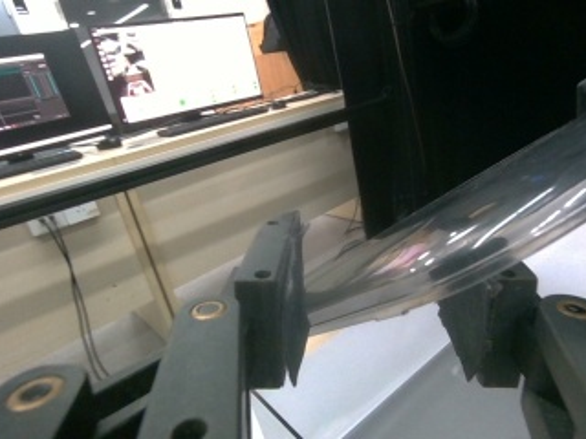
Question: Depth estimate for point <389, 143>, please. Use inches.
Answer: Roughly 55.4in.

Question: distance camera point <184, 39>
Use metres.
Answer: Depth: 1.568m.

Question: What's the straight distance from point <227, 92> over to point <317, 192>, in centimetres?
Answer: 57.1cm

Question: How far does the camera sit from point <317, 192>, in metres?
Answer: That's 1.730m.

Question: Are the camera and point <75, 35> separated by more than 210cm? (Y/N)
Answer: N

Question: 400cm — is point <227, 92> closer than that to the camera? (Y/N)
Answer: Y

